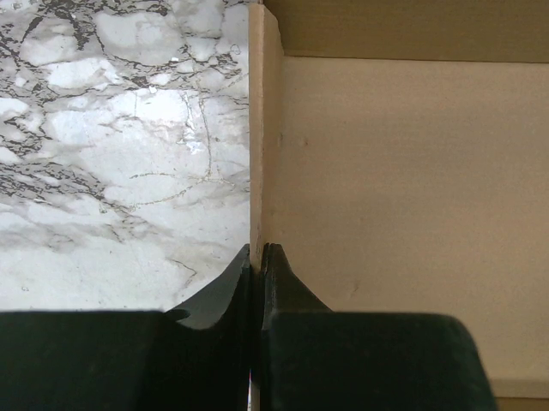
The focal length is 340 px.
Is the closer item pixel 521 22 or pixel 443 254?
pixel 521 22

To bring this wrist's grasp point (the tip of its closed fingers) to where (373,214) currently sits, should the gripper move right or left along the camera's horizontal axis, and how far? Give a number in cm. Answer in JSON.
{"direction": "right", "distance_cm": 5.5}

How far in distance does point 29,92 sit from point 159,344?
0.181m

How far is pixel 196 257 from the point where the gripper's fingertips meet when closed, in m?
0.044

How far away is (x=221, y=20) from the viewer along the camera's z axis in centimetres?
15.3

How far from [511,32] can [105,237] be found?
0.204 m

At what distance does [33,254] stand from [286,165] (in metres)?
0.141

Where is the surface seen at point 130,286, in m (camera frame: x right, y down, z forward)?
(-0.079, 0.041, 0.179)

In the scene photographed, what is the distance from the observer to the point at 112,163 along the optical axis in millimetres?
166

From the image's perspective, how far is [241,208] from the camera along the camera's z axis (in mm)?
170

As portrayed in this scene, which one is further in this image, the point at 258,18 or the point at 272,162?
the point at 272,162

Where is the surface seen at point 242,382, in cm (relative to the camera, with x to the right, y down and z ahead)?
(-0.8, 3.8, 7.4)

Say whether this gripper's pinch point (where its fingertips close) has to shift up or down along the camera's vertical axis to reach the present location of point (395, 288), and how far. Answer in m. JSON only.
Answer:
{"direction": "down", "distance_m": 0.022}

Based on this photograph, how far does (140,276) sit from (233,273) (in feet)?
0.310

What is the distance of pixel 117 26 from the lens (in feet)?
0.505

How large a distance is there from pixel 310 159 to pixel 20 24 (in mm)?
149

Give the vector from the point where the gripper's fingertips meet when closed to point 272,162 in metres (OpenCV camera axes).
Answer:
(0.005, -0.040, 0.004)

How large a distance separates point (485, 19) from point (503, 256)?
0.370 ft

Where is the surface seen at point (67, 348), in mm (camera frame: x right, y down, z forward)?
(-20, 13, 31)

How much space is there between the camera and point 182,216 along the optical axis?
171mm

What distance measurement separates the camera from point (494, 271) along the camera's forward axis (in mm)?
172

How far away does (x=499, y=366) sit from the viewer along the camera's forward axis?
181 millimetres

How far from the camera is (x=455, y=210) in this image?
0.167 metres

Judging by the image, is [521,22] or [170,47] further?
[170,47]

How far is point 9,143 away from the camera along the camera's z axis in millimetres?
164
